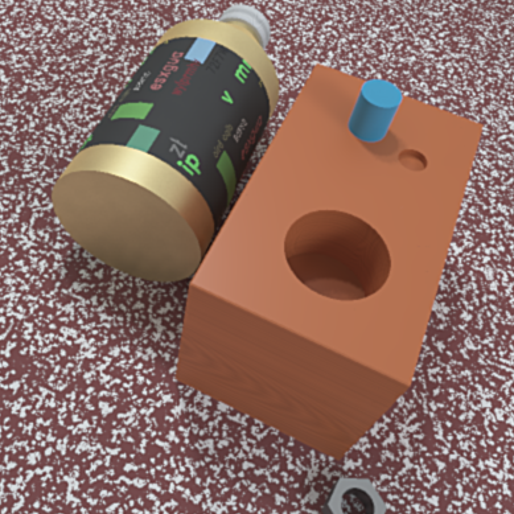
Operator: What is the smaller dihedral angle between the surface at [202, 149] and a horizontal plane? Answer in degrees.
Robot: 35°
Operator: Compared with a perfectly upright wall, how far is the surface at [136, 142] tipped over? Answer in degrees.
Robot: 83°
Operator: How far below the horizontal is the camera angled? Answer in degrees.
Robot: 55°
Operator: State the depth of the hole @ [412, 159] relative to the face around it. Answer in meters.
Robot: 0.003 metres
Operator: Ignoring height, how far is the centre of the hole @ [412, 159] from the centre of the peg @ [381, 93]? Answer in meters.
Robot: 0.022 metres
